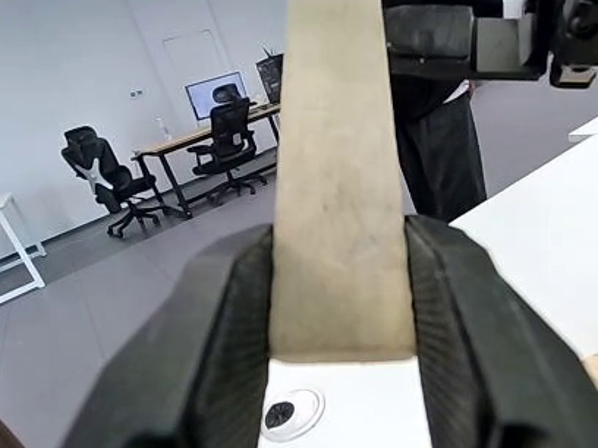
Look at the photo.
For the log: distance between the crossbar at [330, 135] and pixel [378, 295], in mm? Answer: 39 mm.
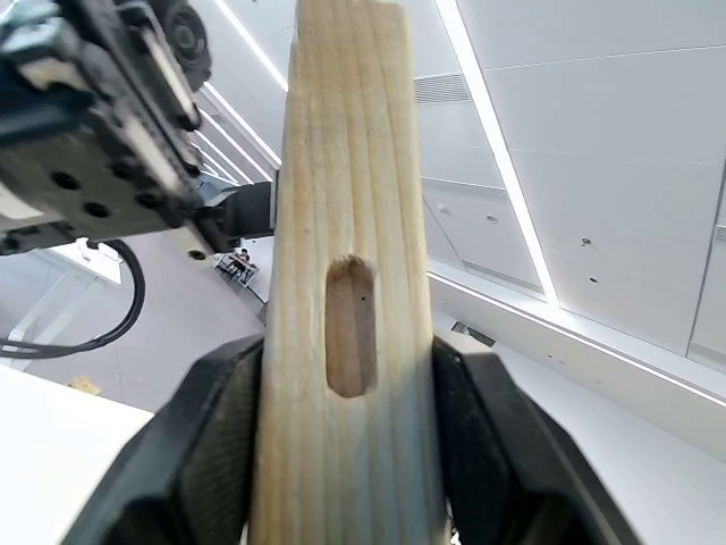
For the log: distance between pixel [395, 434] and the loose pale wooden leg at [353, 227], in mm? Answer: 52 mm.
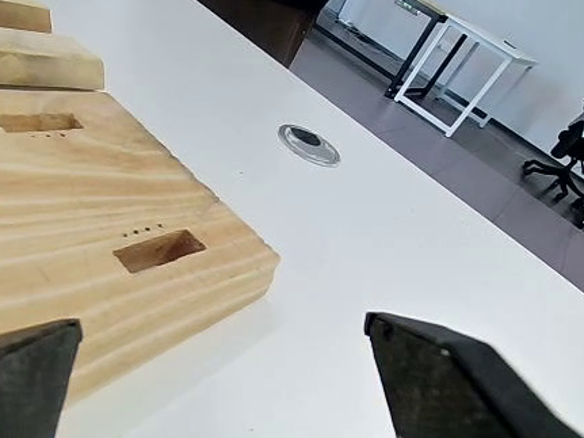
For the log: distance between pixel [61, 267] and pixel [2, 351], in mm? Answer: 86 mm.
